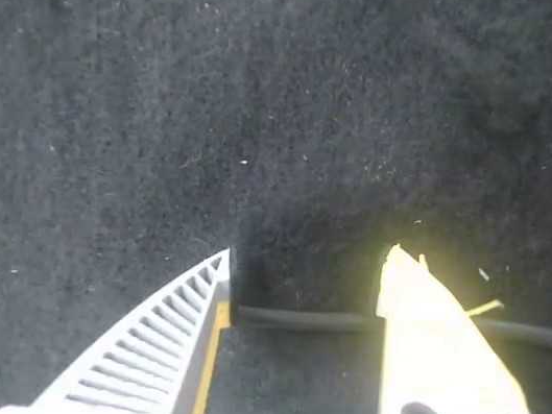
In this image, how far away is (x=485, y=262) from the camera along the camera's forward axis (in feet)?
0.394

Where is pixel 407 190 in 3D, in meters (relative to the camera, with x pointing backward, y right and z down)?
(-0.121, 0.034, -0.004)

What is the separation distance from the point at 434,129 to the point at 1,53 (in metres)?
0.118

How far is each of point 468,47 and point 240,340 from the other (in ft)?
0.314

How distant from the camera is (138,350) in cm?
9.0

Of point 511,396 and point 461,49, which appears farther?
point 461,49

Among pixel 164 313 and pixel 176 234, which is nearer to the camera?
pixel 164 313

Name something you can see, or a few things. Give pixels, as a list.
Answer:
- black cable (306, 317)

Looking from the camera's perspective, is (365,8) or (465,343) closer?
(465,343)

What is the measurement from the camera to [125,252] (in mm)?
131

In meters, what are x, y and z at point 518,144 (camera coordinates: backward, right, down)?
(-0.117, 0.060, -0.016)

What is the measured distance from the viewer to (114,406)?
3.09 inches

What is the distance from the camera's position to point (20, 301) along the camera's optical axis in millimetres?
136

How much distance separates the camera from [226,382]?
130 mm

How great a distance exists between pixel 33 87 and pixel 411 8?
10.2 centimetres

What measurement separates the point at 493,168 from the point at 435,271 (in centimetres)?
3.0

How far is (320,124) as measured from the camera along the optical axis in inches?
4.83

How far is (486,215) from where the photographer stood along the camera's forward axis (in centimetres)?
11.9
